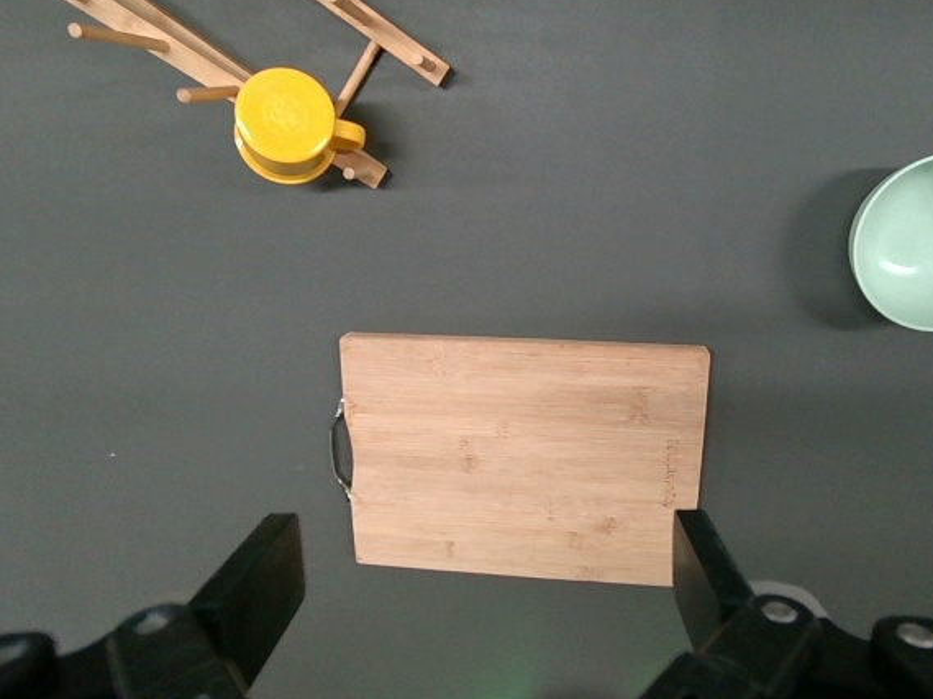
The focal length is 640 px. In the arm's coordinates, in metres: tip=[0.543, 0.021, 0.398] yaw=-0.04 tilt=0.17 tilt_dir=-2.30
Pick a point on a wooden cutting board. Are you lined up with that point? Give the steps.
Wooden cutting board: at (512, 456)
Where the gripper would land: (568, 281)
Error right in the image ~ -0.053 m
Error up in the image ~ -0.163 m
Image right, in the arm's axes = (cos(yaw), sin(yaw)) = (cos(-0.04), sin(-0.04)) = (0.999, -0.040)
Image up, in the arm's axes = (-sin(yaw), cos(yaw)) = (0.040, 0.999)
Move = error right * image right + error up * image up = -0.053 * (0.999, -0.040) + (-0.163) * (0.040, 0.999) = (-0.059, -0.161) m
Target = tip + move = (0.543, 0.021) + (-0.059, -0.161) = (0.484, -0.140) m
Distance to move = sqrt((-0.059)**2 + (-0.161)**2) = 0.171 m
Lined up (within 0.02 m)? 0.171 >= 0.02, so no
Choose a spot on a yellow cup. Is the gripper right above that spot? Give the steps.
Yellow cup: at (289, 133)
Where the gripper would land: (568, 281)
Error right in the image ~ -0.190 m
Error up in the image ~ 0.124 m
Image right, in the arm's axes = (cos(yaw), sin(yaw)) = (cos(-0.04), sin(-0.04)) = (0.999, -0.040)
Image up, in the arm's axes = (-sin(yaw), cos(yaw)) = (0.040, 0.999)
Move = error right * image right + error up * image up = -0.190 * (0.999, -0.040) + 0.124 * (0.040, 0.999) = (-0.185, 0.131) m
Target = tip + move = (0.543, 0.021) + (-0.185, 0.131) = (0.358, 0.152) m
Distance to move = sqrt((-0.185)**2 + 0.131**2) = 0.227 m
Lined up (within 0.02 m)? 0.227 >= 0.02, so no
